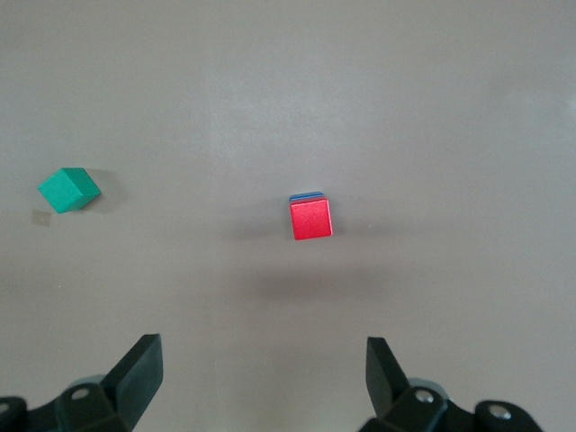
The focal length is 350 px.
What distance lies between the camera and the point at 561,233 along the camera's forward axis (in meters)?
0.550

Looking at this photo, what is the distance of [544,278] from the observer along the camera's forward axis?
561 millimetres

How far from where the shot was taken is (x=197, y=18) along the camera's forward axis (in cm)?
51.0

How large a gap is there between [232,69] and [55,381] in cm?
60.6

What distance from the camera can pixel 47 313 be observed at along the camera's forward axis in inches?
22.93

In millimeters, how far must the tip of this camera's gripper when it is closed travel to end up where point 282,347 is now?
451

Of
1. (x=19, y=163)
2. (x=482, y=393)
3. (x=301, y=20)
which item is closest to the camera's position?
(x=301, y=20)

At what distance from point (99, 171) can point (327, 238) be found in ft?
1.231

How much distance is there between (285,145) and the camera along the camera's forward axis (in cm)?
53.5

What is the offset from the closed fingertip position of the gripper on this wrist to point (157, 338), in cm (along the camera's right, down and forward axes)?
(-5.0, -0.4, -0.6)

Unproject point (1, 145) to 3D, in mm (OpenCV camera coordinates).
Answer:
(-453, -113, 541)

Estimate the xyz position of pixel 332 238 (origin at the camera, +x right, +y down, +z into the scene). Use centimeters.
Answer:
(6.7, 3.3, 55.6)

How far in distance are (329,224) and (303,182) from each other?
4.28 inches

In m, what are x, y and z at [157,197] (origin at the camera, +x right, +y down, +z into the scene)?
(-0.210, -0.031, 0.550)

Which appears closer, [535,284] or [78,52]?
[78,52]

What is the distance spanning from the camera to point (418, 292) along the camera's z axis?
0.568 meters

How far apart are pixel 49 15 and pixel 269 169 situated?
0.397 meters

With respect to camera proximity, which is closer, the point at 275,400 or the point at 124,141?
the point at 124,141

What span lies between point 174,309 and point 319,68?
44.8cm

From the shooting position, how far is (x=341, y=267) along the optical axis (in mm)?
563

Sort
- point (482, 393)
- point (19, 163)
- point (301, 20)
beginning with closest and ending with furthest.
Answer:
point (301, 20) < point (19, 163) < point (482, 393)

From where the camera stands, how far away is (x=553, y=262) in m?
0.557

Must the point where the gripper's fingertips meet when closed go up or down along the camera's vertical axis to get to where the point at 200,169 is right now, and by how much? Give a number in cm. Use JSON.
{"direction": "up", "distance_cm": 13.4}

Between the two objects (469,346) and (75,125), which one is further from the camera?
(469,346)

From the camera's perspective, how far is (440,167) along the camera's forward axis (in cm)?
53.7

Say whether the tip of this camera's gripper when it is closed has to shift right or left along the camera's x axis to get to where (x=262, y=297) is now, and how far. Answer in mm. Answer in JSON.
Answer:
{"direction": "left", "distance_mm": 35}

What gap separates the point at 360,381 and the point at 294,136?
0.424 metres
